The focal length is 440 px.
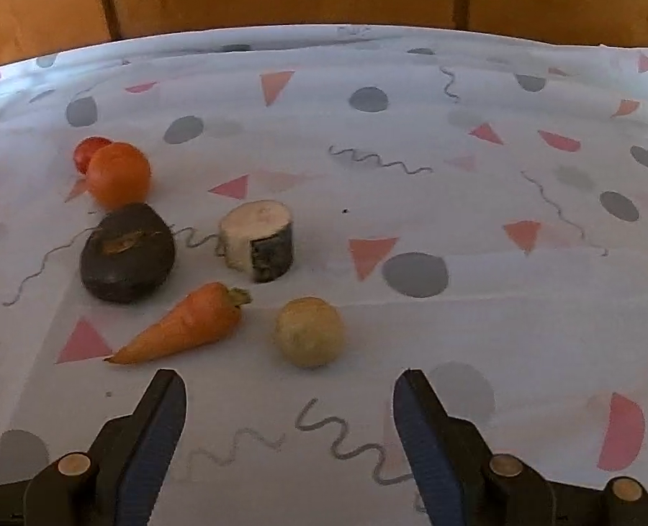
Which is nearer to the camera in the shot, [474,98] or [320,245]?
[320,245]

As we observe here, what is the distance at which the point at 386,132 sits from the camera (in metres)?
0.292

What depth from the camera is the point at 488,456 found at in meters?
0.078

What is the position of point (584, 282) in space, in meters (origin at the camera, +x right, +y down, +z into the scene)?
(0.130, 0.010, 0.193)

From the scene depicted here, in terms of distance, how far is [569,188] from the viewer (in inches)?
9.90

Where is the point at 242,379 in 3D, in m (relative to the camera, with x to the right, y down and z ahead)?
(-0.030, 0.044, 0.159)

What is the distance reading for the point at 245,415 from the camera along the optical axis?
5.84 inches

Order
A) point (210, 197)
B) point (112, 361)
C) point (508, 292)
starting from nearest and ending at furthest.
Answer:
point (112, 361) → point (508, 292) → point (210, 197)

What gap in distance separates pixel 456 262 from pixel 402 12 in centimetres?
33.6

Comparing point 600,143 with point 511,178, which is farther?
point 600,143

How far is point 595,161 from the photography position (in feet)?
0.910

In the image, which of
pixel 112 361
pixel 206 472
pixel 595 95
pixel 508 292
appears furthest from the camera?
pixel 595 95

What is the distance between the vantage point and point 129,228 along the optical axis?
186 millimetres

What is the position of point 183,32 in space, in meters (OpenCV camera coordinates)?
(-0.150, -0.252, 0.419)

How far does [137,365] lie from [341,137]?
0.648 feet

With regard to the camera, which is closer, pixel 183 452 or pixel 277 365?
pixel 183 452

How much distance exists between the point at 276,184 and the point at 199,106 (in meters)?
0.114

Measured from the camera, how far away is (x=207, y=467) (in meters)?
0.133

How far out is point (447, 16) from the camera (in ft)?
1.348

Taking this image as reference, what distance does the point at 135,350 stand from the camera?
0.522 ft

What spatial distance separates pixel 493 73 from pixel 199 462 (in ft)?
1.067

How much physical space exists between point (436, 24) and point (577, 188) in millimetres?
269

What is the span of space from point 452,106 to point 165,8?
320mm
